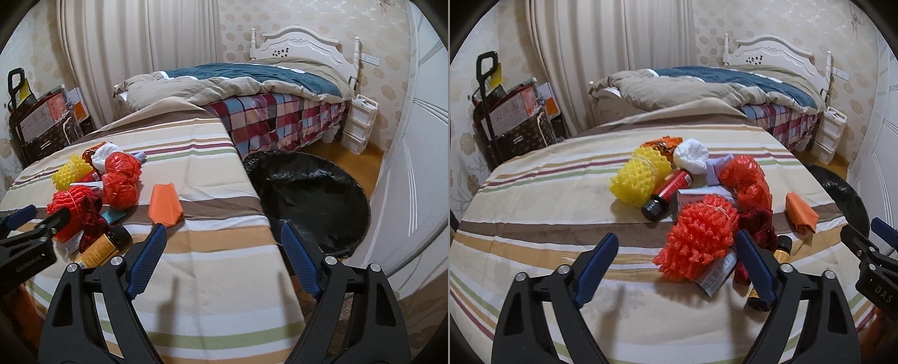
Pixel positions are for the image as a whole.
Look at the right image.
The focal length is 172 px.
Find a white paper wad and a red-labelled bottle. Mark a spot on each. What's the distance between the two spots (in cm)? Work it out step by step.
White paper wad: pixel (692, 156), depth: about 20.9 cm
Red-labelled bottle: pixel (668, 193), depth: about 17.9 cm
Difference across the image: about 5.2 cm
Depth difference = 20.9 - 17.9 = 3.0 cm
Distance = sqrt(difference across the image^2 + depth difference^2) = sqrt(5.2^2 + 3.0^2) = 6.0 cm
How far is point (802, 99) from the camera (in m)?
0.795
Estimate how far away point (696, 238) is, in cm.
11.1
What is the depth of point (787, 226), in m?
0.159
